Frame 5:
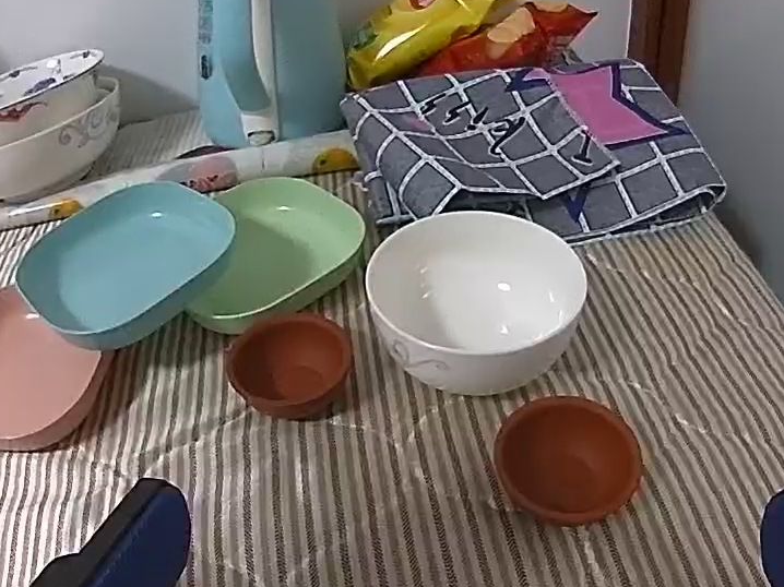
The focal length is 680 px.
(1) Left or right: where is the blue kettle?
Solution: left
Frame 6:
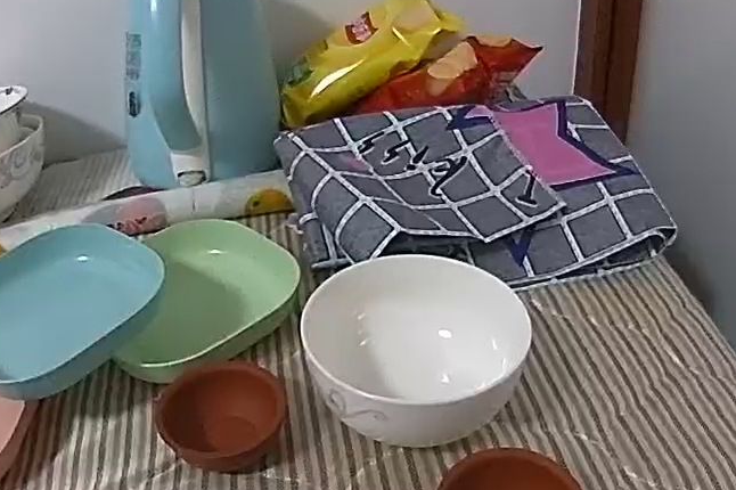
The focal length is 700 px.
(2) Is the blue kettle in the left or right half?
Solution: left
